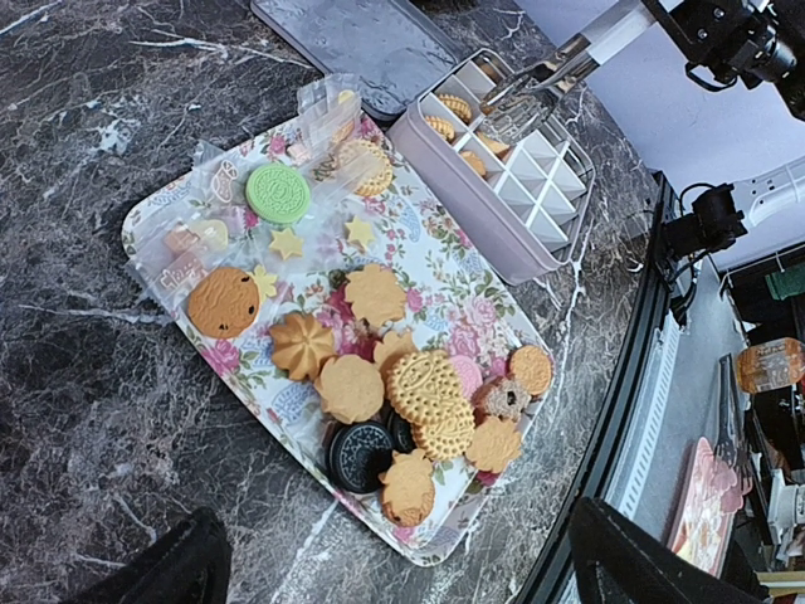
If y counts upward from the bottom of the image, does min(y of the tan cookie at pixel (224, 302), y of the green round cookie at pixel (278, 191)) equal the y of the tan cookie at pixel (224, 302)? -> yes
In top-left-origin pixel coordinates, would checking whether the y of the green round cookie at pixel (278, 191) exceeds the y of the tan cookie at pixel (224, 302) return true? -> no
